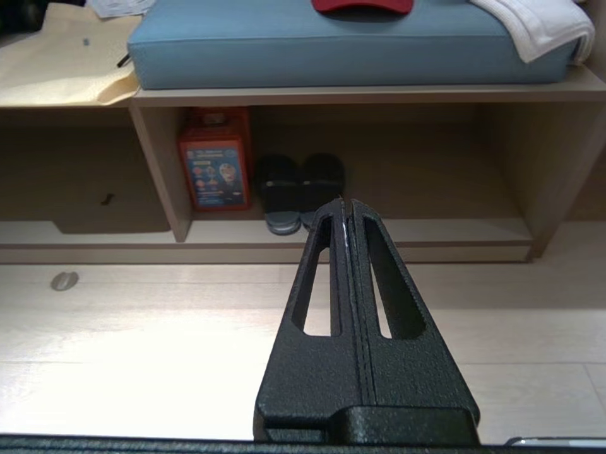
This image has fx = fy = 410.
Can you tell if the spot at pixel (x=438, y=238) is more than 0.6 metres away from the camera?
Yes.
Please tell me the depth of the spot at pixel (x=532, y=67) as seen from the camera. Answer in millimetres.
652 millimetres.
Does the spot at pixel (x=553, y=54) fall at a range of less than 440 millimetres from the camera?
No.
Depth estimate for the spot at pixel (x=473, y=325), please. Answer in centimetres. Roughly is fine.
84 centimetres.
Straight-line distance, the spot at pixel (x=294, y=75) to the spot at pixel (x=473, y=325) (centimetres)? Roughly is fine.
61 centimetres.
